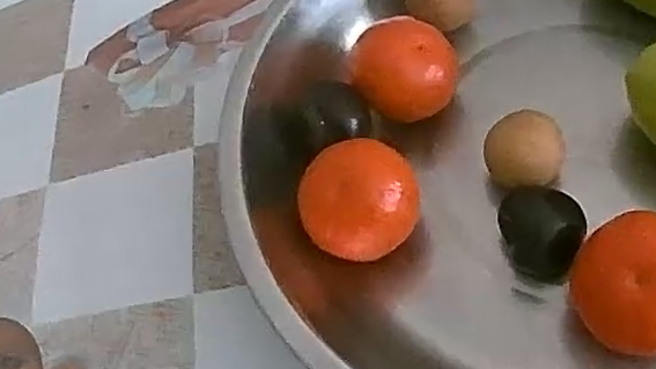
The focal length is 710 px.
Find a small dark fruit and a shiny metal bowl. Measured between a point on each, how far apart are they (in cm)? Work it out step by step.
Small dark fruit: at (539, 221), depth ~ 20.6 cm
Shiny metal bowl: at (474, 362), depth ~ 20.8 cm
Gap across the image ~ 4.6 cm
Depth gap = 20.8 - 20.6 = 0.2 cm
Straight-line distance = sqrt(gap across the image**2 + depth gap**2) = sqrt(4.6**2 + 0.2**2) = 4.6 cm
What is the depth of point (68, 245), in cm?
24.8
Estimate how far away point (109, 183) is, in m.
0.26
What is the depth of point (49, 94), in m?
0.28
